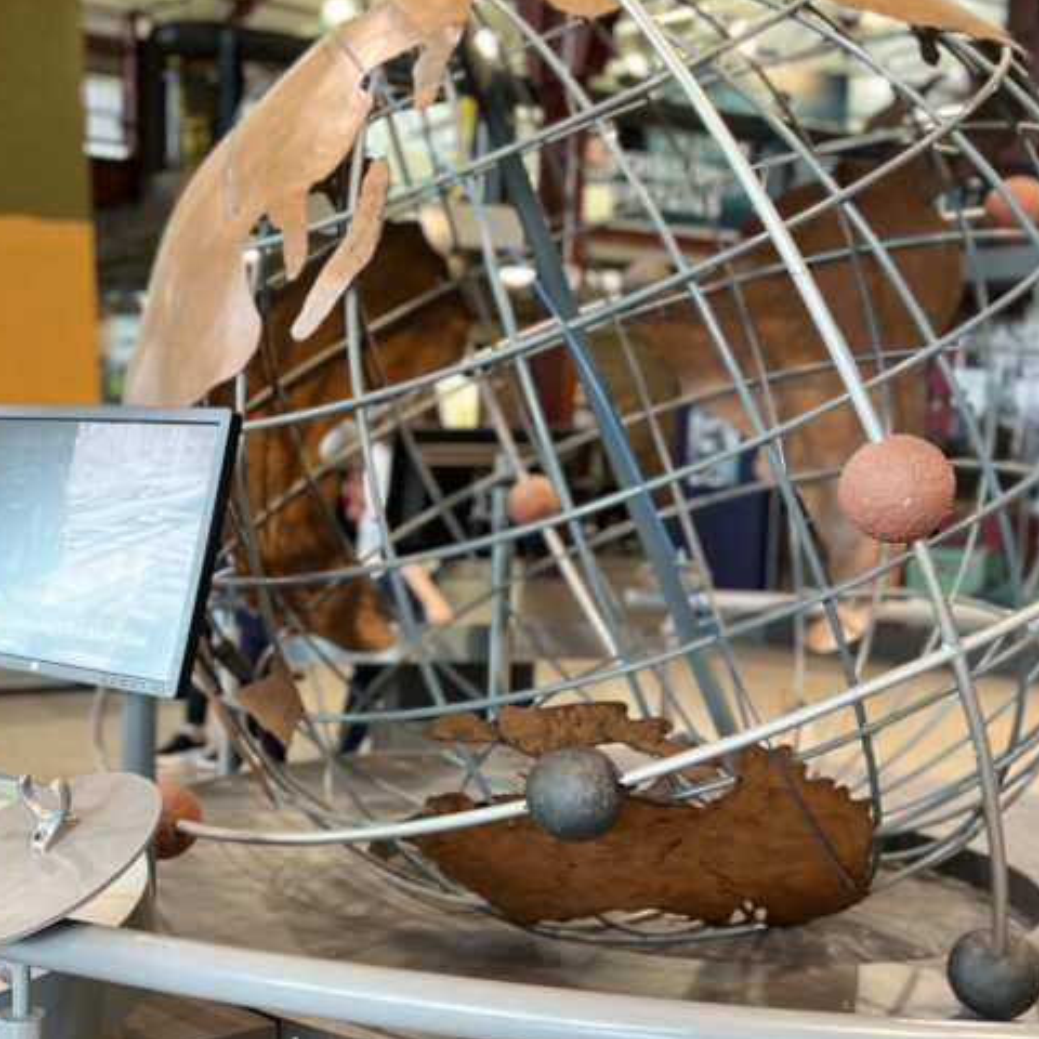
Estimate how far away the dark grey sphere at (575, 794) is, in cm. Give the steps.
Edges: (524, 793), (627, 793)
Actual size ≈ 9.2 cm
Size in pixels = 627 - 524 = 103 px
Focal length ≈ 1600 px
Depth = focal length * actual size / size in pixels = 1600 * 9.2 / 103 = 142.9 cm
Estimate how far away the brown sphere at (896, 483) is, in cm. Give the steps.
Edges: (836, 490), (956, 490)
Actual size ≈ 10.6 cm
Size in pixels = 956 - 836 = 120 px
Depth = focal length * actual size / size in pixels = 1600 * 10.6 / 120 = 141.3 cm
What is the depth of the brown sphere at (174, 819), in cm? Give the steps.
Edges: (175, 782), (171, 859)
Actual size ≈ 10.1 cm
Size in pixels = sqrt((175 - 171)^2 + (859 - 782)^2) = 77 px
Depth = focal length * actual size / size in pixels = 1600 * 10.1 / 77 = 209.9 cm
